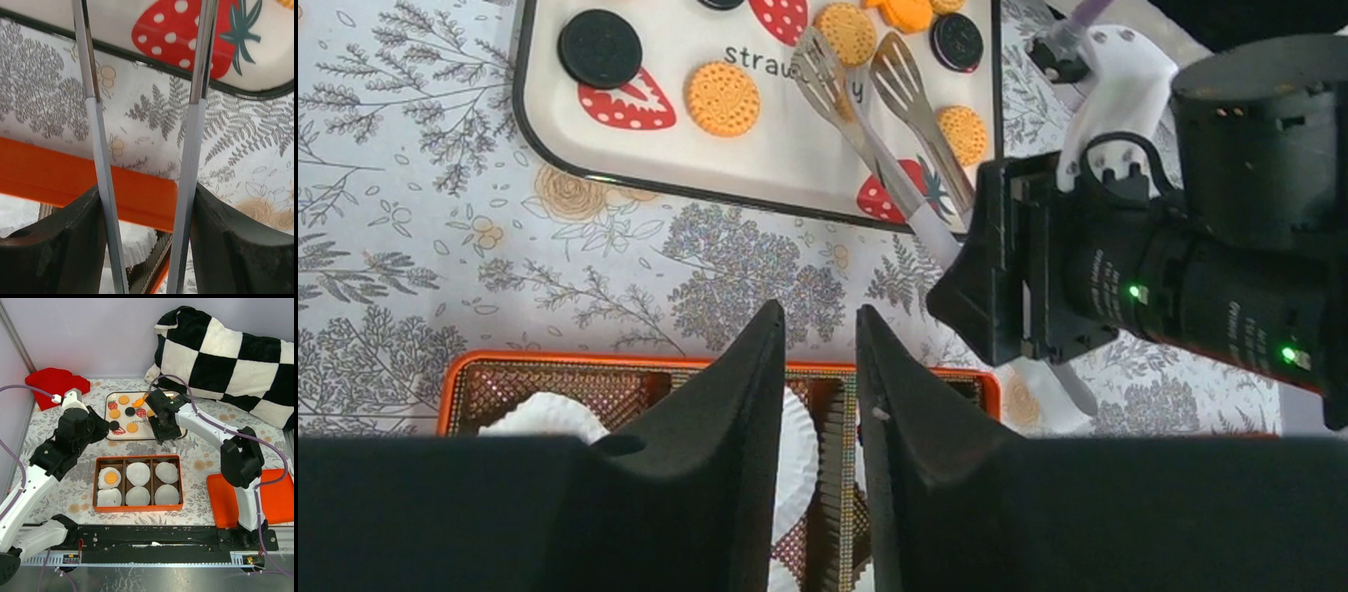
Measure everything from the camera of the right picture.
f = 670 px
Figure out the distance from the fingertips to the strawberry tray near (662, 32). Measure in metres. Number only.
0.321
